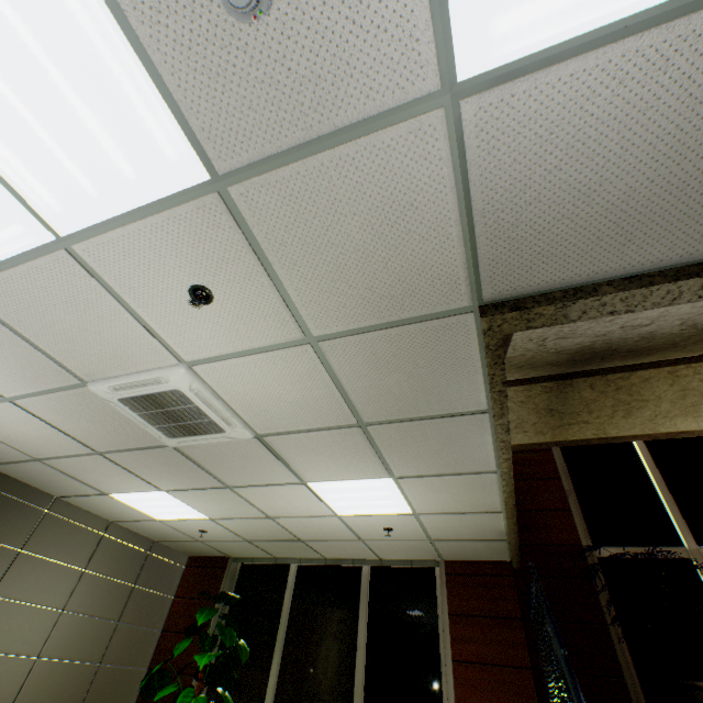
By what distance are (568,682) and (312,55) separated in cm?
301

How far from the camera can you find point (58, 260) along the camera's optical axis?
76.8 inches

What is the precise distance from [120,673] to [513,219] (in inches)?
319

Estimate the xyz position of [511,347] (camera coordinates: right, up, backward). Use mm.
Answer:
(1306, 31, -2873)

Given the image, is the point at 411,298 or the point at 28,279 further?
the point at 28,279

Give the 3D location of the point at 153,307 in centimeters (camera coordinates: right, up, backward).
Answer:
(-121, 27, -214)

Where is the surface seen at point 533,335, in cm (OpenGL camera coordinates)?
(132, 12, -255)

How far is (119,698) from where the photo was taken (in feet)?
17.8

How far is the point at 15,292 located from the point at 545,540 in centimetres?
665

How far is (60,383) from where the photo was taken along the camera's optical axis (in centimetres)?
287

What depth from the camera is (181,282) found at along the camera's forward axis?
6.49 ft

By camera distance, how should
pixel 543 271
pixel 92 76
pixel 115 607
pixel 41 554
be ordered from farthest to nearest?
1. pixel 115 607
2. pixel 41 554
3. pixel 543 271
4. pixel 92 76

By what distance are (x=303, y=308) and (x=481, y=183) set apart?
1090 millimetres

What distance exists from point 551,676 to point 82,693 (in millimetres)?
6231

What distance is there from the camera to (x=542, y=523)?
5406 mm

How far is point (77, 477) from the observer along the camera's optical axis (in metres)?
4.40

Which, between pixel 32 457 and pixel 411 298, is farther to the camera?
pixel 32 457

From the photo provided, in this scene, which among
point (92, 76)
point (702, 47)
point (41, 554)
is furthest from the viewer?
point (41, 554)

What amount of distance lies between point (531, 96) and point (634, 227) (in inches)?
29.7

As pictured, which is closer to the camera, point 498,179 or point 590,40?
point 590,40

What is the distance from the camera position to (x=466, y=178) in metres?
1.45

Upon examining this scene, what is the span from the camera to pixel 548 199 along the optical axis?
1.47m

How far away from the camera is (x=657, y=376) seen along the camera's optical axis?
462cm
